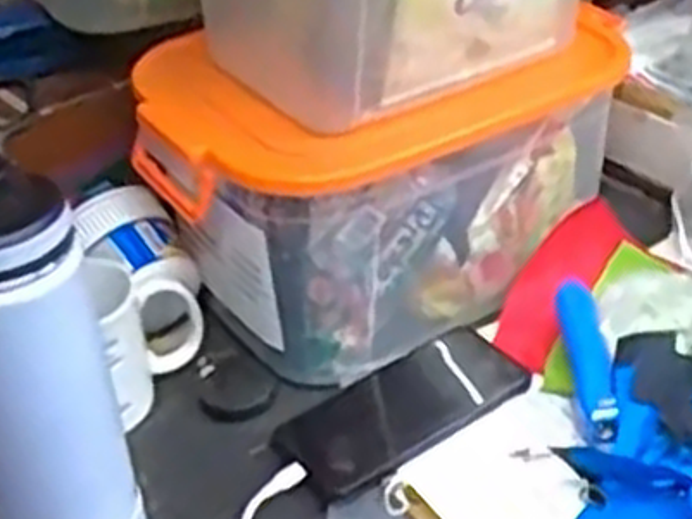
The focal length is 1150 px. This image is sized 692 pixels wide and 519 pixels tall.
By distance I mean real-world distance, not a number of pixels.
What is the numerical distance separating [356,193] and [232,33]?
17.5 centimetres

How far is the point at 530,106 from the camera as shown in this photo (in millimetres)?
776

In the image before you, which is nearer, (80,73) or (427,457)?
(427,457)

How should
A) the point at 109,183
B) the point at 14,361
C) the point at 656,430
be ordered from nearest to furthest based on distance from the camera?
1. the point at 14,361
2. the point at 656,430
3. the point at 109,183

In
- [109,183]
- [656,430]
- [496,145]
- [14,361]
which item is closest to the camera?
[14,361]

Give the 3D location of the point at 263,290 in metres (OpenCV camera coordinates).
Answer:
(-0.054, 0.020, 0.789)

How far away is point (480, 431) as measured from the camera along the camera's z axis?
2.473 ft

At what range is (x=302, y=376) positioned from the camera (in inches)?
32.46

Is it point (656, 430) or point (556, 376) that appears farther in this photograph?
point (556, 376)

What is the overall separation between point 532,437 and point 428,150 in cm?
20.0

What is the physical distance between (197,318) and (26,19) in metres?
0.26

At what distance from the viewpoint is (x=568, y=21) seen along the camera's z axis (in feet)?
2.66

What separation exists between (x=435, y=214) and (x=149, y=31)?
260 millimetres

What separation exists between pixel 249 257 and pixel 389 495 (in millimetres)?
186

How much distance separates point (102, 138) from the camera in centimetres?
87.0

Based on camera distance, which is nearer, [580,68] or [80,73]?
[580,68]

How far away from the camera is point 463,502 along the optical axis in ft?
2.35

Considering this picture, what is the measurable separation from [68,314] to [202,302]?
0.26 metres

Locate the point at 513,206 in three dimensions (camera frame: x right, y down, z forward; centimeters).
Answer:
(12.0, -3.8, 81.8)

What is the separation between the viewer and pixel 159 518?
768 millimetres

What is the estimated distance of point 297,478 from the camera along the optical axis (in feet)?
2.44

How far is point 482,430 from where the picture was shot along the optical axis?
29.72 inches

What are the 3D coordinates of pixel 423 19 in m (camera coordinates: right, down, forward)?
(0.049, -0.154, 0.731)
